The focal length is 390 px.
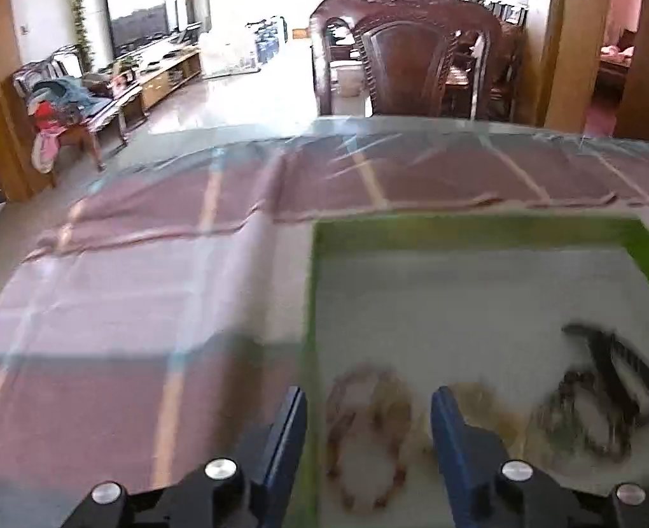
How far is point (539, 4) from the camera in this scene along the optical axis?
1584 mm

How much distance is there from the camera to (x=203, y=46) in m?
4.143

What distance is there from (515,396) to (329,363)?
5.00 inches

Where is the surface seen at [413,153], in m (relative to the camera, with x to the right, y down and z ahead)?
(0.116, -0.148, 0.498)

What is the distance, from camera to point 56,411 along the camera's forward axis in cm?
24.1

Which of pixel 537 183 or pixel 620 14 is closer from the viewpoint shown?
pixel 537 183

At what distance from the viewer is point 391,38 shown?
2.573ft

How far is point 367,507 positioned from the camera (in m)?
0.181

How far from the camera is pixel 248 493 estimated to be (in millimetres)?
70

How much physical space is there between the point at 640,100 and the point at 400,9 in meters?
2.771

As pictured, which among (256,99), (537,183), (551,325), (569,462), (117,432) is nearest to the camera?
(569,462)

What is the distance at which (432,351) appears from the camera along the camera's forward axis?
0.841 ft

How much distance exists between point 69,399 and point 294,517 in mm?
202

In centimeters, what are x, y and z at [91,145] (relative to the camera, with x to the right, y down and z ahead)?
(-169.7, -87.9, 238.7)

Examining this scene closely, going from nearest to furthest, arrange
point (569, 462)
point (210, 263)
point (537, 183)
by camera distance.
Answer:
point (569, 462), point (210, 263), point (537, 183)

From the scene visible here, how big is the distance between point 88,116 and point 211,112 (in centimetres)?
113.1

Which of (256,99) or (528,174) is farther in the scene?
(256,99)

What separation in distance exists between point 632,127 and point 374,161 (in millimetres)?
3155

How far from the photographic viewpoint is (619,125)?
2458 mm

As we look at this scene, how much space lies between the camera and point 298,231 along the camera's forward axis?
379 mm

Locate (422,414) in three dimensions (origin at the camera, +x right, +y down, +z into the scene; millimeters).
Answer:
(59, 91, 220)

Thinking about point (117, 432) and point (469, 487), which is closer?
point (469, 487)

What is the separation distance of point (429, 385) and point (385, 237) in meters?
0.106
